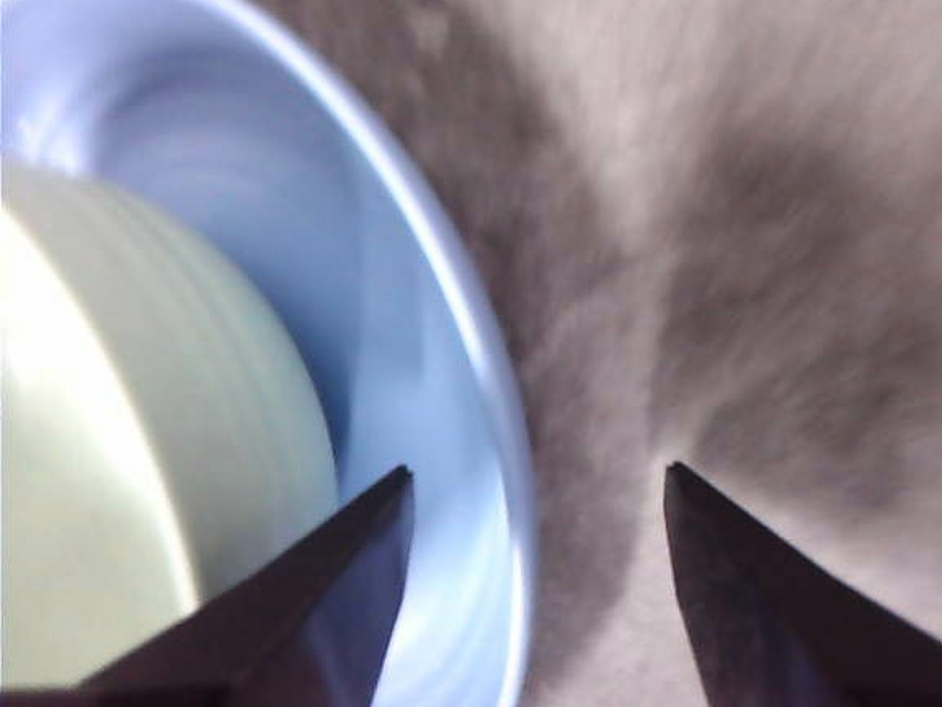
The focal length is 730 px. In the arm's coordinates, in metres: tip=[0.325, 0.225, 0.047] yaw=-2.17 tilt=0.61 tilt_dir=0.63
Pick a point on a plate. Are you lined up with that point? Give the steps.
Plate: pixel (151, 82)
Going straight down, the gripper lands at: (598, 453)
Offset right in the image ~ -0.103 m
Offset up in the image ~ 0.071 m
Image right, in the arm's axes = (cos(yaw), sin(yaw)) = (cos(-2.17), sin(-2.17)) = (-0.564, -0.826)
Image up, in the arm's axes = (-sin(yaw), cos(yaw)) = (0.826, -0.564)
Move = offset right * image right + offset up * image up = -0.103 * (-0.564, -0.826) + 0.071 * (0.826, -0.564) = (0.117, 0.045) m
Goal = tip + move = (0.325, 0.225) + (0.117, 0.045) = (0.442, 0.270) m
Length of the move = sqrt(0.117**2 + 0.045**2) = 0.125 m
Lined up (within 0.02 m)? 0.125 >= 0.02, so no
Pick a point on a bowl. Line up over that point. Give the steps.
Bowl: pixel (168, 461)
Going straight down, the gripper lands at: (598, 453)
Offset right in the image ~ -0.029 m
Offset up in the image ~ 0.014 m
Image right, in the arm's axes = (cos(yaw), sin(yaw)) = (cos(-2.17), sin(-2.17)) = (-0.564, -0.826)
Image up, in the arm's axes = (-sin(yaw), cos(yaw)) = (0.826, -0.564)
Move = offset right * image right + offset up * image up = -0.029 * (-0.564, -0.826) + 0.014 * (0.826, -0.564) = (0.028, 0.016) m
Goal = tip + move = (0.325, 0.225) + (0.028, 0.016) = (0.353, 0.241) m
Length of the move = sqrt(0.028**2 + 0.016**2) = 0.032 m
Lined up before the move (within 0.02 m)? 0.032 >= 0.02, so no
